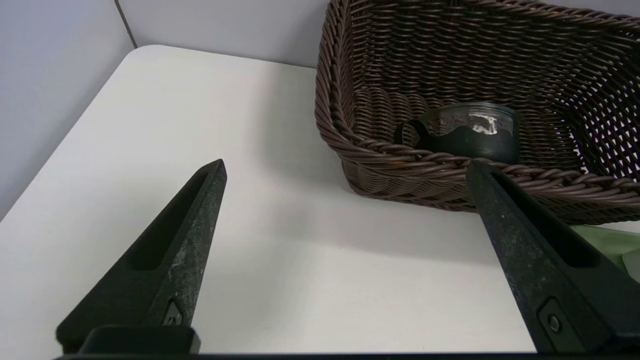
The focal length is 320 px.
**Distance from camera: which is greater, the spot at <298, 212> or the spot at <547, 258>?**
The spot at <298, 212>.

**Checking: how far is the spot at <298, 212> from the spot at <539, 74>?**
27.9 centimeters.

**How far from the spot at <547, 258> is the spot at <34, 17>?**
35.6 centimeters.

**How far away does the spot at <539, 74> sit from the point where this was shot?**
32.2 centimeters.

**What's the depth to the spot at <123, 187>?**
26.6 centimeters.

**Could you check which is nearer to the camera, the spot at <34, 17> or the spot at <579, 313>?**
The spot at <579, 313>.

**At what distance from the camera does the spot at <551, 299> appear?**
7.3 centimeters.

